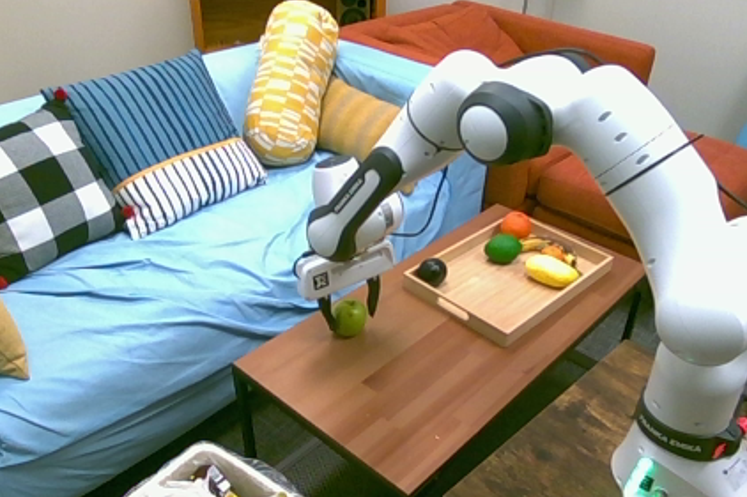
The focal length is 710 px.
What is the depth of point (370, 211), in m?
1.072
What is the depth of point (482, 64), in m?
0.924
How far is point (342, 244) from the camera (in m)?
1.128
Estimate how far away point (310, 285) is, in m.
1.305
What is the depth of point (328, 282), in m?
1.322
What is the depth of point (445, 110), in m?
0.951
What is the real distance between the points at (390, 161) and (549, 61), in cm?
25.9
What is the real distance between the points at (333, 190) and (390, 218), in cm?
11.5
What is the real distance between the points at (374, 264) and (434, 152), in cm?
39.5
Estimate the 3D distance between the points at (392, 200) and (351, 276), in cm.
21.2
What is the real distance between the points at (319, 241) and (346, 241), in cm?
4.9
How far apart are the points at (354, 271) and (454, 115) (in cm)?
46.5
